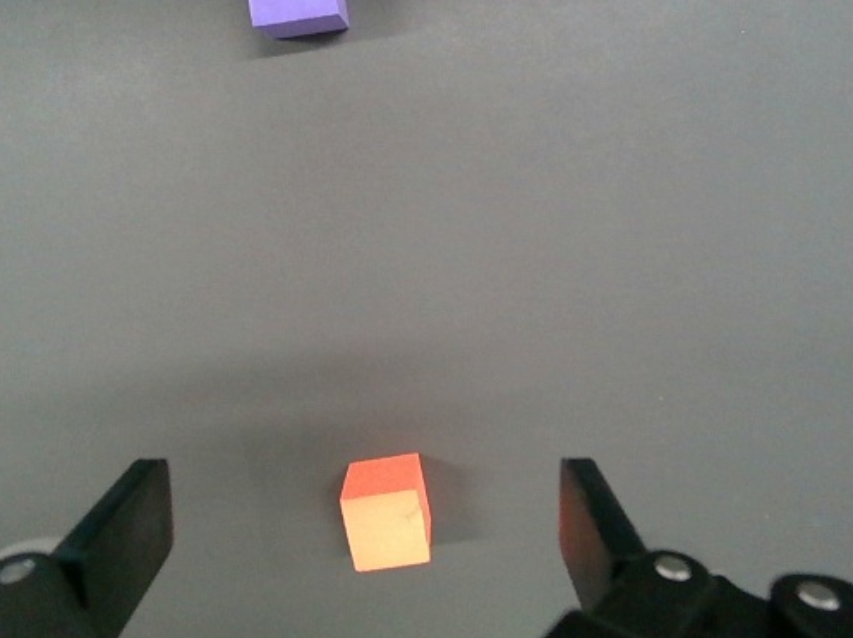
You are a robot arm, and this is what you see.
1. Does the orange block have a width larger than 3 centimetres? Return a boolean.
true
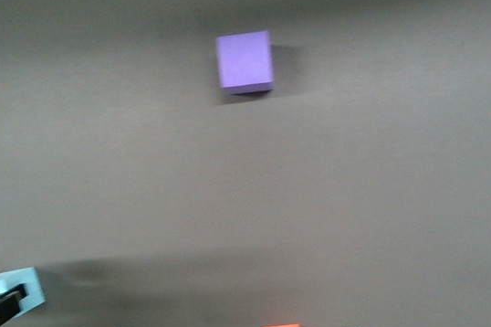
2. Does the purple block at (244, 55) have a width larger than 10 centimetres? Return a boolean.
false
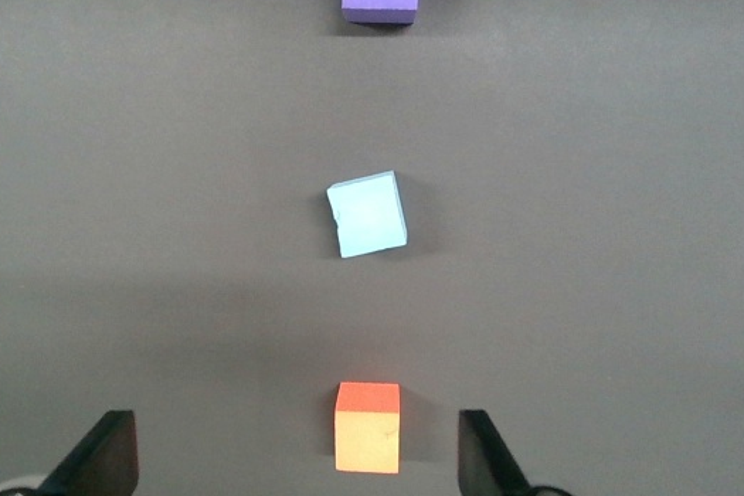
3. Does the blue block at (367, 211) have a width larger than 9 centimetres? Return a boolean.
false
